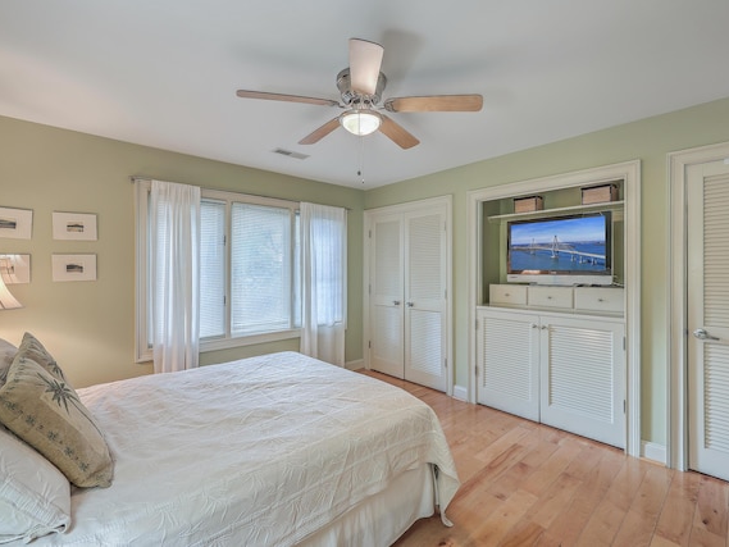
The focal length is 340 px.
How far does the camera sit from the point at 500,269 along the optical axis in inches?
152

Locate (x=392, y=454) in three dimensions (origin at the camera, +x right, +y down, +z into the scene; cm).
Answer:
(14, 87, 167)

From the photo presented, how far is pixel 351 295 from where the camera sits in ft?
15.1

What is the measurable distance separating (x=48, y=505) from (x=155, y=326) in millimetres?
2301

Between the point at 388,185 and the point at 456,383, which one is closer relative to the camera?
the point at 456,383

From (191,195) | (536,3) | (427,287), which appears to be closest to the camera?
(536,3)

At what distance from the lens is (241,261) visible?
3.67m

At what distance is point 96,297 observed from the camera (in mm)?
2849

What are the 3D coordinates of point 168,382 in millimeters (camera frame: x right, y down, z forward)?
(-1264, 701, 2216)

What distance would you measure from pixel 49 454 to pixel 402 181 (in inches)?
152

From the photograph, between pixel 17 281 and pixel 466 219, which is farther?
pixel 466 219

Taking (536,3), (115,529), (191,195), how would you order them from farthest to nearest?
1. (191,195)
2. (536,3)
3. (115,529)

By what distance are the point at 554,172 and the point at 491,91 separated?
1244 millimetres

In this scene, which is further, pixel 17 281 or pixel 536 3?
pixel 17 281

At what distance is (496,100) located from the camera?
224 centimetres

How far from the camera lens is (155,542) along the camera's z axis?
1020mm

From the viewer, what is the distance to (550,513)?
1982 mm

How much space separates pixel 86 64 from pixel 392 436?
2541 millimetres

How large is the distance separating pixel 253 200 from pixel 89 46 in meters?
2.01

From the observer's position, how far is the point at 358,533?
5.07 feet

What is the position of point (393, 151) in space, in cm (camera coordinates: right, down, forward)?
(27, -113, 320)

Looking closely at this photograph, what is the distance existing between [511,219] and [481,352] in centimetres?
144

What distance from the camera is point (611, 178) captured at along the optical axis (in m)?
2.69
